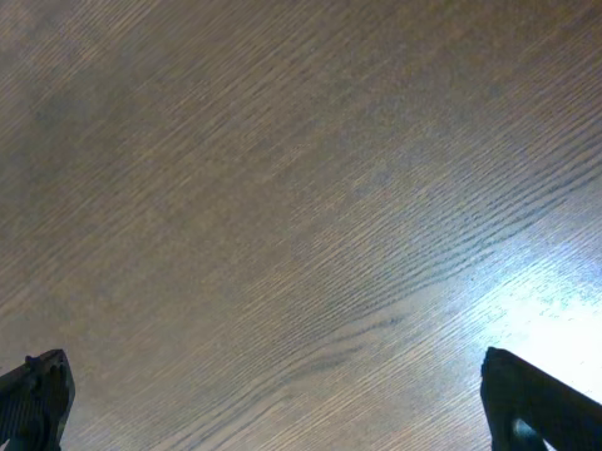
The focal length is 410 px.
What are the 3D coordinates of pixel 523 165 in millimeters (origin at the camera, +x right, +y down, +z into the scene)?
(147, -40, 281)

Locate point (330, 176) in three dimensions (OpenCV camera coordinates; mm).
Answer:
(19, -34, 280)

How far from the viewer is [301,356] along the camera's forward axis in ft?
0.96

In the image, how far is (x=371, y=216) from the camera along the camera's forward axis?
11.14 inches

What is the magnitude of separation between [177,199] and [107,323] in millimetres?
106

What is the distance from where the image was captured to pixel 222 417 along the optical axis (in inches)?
11.63

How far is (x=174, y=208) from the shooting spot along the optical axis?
280mm

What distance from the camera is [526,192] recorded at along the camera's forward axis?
283 millimetres

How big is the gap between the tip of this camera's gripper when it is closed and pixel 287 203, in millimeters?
193

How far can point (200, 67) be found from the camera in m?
0.27

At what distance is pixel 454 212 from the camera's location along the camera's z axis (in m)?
0.28

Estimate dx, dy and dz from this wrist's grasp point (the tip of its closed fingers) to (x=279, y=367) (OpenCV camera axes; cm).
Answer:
(-0.8, 6.8, 19.8)

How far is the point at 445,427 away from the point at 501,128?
0.21m

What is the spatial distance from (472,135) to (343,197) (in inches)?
3.70

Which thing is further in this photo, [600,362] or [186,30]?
[600,362]

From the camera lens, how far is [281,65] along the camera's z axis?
0.27 m

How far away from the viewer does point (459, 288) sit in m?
0.29

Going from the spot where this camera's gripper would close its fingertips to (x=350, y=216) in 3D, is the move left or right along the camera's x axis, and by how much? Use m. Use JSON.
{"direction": "right", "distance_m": 0.041}

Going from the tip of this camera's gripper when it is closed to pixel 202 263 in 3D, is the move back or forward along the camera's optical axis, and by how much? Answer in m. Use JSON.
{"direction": "forward", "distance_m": 0.190}

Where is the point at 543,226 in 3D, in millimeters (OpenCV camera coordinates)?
(162, 0, 285)

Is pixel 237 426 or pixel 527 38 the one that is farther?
pixel 237 426

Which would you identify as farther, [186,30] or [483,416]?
[483,416]

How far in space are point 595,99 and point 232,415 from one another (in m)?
0.33

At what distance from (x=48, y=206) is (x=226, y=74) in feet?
0.52

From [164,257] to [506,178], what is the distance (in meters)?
0.24
